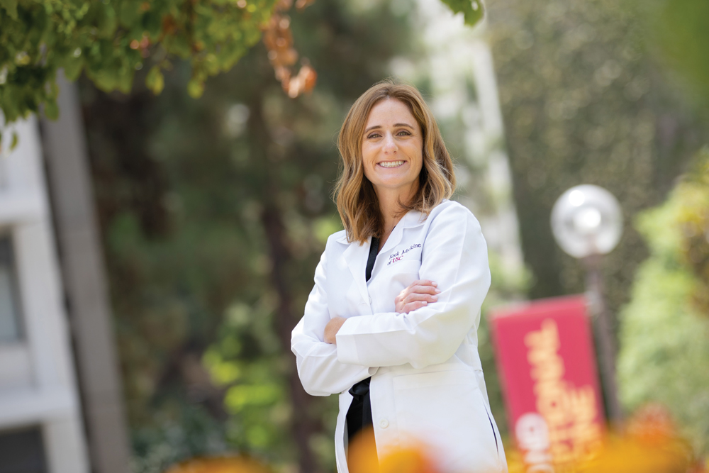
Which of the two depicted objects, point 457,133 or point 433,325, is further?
point 457,133

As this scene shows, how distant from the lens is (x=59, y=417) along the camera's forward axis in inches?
816

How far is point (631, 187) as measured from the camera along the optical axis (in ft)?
103

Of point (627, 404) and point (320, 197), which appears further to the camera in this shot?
point (320, 197)

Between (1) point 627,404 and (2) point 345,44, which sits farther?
(2) point 345,44

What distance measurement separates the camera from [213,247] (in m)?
30.6

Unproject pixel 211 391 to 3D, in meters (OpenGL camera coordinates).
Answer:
(-4.61, -5.01, -51.59)

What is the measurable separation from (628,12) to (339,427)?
375 centimetres

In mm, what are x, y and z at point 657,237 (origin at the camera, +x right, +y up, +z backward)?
(4230, -20, -22297)

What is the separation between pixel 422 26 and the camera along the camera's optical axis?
3002cm

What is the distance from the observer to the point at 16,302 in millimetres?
21437

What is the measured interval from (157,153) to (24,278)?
8425 mm

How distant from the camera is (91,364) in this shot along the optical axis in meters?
21.8

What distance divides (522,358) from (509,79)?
1863 centimetres

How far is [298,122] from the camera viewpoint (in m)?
30.0

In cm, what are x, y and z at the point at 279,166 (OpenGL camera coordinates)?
(-142, 133, -3028)

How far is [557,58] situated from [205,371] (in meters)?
20.4

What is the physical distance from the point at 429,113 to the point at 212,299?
27.6m

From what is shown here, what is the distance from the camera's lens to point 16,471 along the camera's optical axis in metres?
20.8

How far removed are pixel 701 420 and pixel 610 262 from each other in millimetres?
12322

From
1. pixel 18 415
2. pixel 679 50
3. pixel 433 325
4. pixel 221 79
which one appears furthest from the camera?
pixel 221 79

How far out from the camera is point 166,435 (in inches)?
1026

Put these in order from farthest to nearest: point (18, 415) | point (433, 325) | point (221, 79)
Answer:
point (221, 79)
point (18, 415)
point (433, 325)
